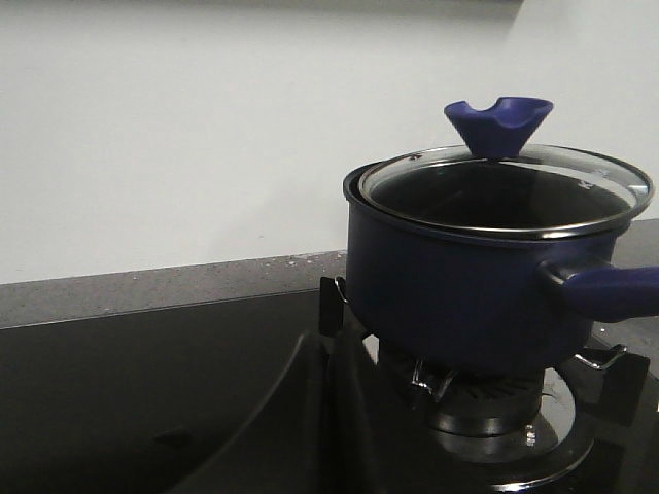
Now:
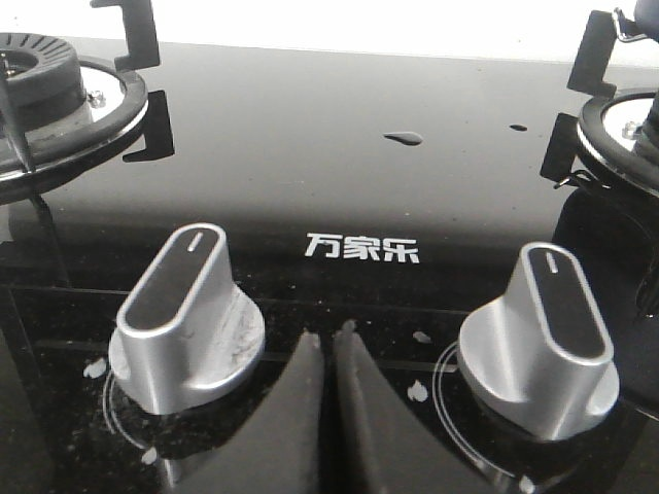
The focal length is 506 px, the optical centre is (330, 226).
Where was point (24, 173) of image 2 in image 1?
out of view
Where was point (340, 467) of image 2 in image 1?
on the gripper
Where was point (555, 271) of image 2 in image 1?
out of view
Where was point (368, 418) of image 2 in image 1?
on the gripper
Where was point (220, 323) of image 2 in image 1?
out of view
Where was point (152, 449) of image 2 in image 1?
out of view
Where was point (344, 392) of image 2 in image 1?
on the gripper
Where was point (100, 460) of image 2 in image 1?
out of view
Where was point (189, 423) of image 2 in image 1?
out of view
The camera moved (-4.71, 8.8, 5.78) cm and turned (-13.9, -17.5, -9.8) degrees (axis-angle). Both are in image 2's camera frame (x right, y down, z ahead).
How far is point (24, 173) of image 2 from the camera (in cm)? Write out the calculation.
Same point in image 1: out of view, so can't triangulate
Depth by eye ≈ 24.2 cm
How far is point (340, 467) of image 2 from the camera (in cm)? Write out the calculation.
Same point in image 1: it moves with the camera, so can't triangulate
Depth by eye ≈ 9.4 cm
